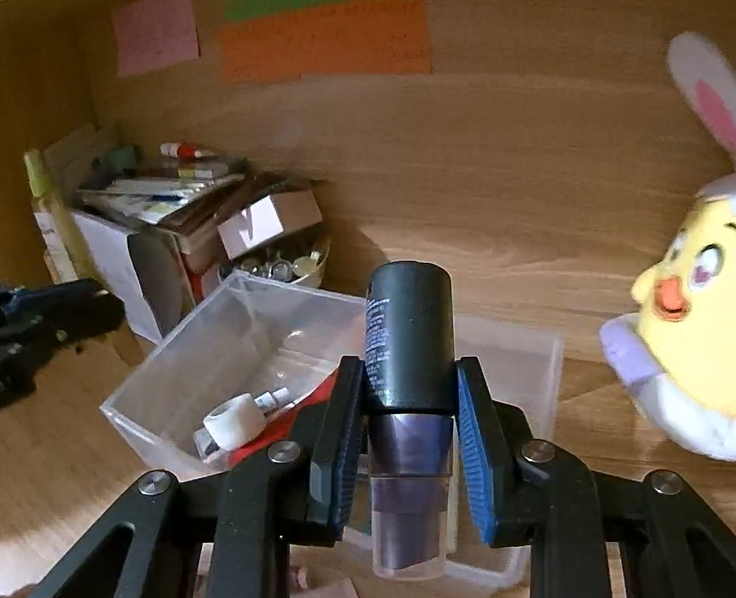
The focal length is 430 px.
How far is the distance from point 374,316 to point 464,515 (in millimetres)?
187

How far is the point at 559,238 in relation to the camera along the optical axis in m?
0.338

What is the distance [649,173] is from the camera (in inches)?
10.61

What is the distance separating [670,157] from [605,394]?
0.637ft

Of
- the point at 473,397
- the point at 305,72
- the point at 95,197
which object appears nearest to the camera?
the point at 473,397

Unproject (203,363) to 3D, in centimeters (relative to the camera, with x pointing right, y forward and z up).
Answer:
(-13.0, 31.6, -5.2)

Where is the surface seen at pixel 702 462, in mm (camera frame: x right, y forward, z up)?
(236, 221, -126)

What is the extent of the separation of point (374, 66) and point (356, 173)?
0.335 ft

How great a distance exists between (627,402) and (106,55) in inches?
26.51

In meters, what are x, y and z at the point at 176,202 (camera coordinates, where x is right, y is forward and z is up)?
(-0.171, 0.345, 0.082)

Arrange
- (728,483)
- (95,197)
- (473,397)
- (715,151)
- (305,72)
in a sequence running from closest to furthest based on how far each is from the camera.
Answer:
(473,397)
(728,483)
(715,151)
(305,72)
(95,197)

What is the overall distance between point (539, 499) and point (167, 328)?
397 millimetres

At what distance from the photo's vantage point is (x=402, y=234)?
0.399m

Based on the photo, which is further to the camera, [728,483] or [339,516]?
[728,483]

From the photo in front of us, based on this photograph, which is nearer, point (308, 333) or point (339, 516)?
point (339, 516)

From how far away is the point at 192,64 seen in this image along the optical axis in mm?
371

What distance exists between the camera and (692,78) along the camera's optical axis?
0.196m

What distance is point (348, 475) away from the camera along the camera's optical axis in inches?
3.22

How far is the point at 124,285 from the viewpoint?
37.5cm

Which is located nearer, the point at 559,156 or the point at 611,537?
the point at 611,537

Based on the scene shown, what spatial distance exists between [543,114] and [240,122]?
0.949ft

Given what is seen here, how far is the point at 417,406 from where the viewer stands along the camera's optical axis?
0.103 metres

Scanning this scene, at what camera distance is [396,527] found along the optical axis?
9.5 cm
